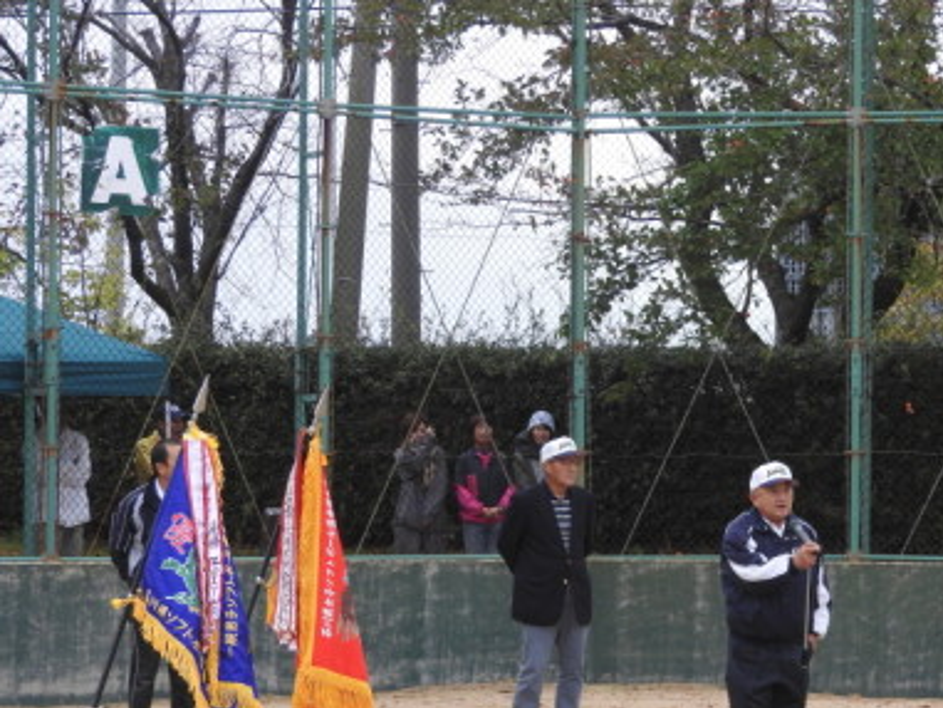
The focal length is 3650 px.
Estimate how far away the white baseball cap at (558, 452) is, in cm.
2100.0
